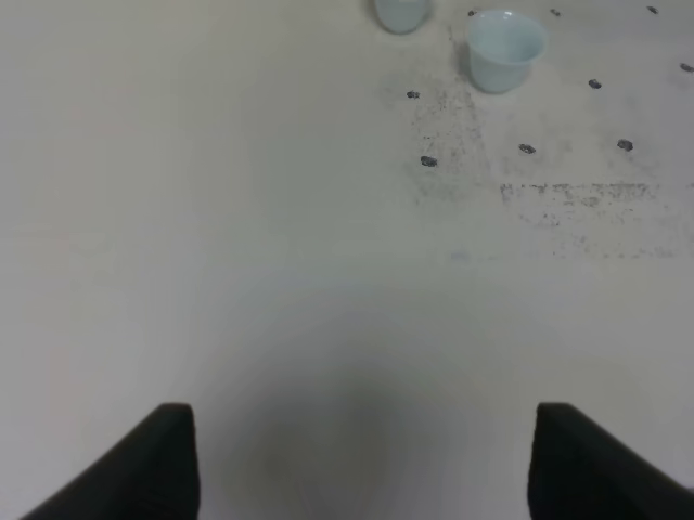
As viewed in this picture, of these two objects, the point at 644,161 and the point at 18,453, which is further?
the point at 644,161

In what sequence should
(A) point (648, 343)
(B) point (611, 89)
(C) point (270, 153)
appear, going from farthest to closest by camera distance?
(B) point (611, 89) → (C) point (270, 153) → (A) point (648, 343)

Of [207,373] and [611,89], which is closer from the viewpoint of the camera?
[207,373]

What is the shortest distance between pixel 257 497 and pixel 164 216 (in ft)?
0.59

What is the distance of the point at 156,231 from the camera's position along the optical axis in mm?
394

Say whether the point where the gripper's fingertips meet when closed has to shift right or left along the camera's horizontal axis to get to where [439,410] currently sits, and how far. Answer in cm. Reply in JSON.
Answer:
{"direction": "right", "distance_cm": 4.2}

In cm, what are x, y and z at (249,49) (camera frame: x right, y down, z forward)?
(-7.6, -15.9, 48.8)

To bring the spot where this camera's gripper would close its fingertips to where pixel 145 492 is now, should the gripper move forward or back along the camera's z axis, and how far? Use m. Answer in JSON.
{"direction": "back", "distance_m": 0.032}

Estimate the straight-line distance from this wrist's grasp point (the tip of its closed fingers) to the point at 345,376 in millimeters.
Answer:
228

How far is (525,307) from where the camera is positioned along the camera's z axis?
382 millimetres

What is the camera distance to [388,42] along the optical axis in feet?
1.65

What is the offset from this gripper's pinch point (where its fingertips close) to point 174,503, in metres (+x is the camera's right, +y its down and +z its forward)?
(-0.027, 0.001, -0.038)

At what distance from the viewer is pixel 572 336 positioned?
37.3cm

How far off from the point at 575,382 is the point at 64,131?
35.0 cm

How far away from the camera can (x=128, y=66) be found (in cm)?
46.9

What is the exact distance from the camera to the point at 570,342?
0.37 meters

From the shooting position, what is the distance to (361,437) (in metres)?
0.33

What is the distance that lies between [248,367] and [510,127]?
252 millimetres

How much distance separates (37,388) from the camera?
1.099 ft

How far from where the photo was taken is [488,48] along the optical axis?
1.604ft

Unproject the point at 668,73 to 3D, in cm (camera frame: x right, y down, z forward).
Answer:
(24.1, -14.6, 50.6)

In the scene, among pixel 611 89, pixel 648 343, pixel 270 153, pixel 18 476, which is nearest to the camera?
pixel 18 476

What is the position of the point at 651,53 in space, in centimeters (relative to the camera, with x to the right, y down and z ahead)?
(23.2, -16.4, 51.8)

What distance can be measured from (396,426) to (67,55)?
34.8cm

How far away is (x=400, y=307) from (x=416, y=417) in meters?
0.07

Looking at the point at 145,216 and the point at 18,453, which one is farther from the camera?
the point at 145,216

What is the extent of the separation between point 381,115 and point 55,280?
0.24 m
